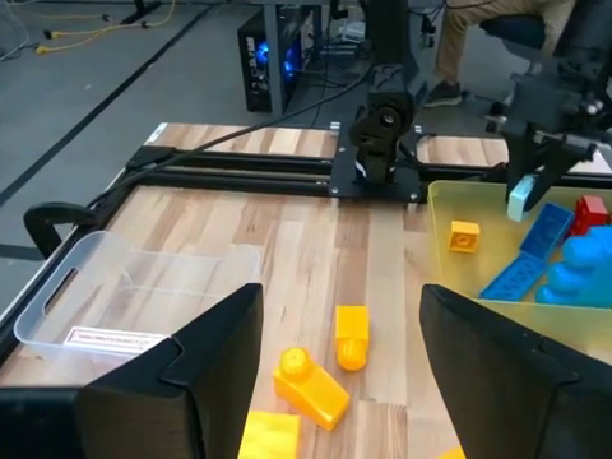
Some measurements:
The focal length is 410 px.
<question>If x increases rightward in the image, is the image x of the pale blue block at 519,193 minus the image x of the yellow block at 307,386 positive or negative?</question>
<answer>positive</answer>
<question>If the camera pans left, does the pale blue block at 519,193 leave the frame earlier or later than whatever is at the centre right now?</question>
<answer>earlier</answer>
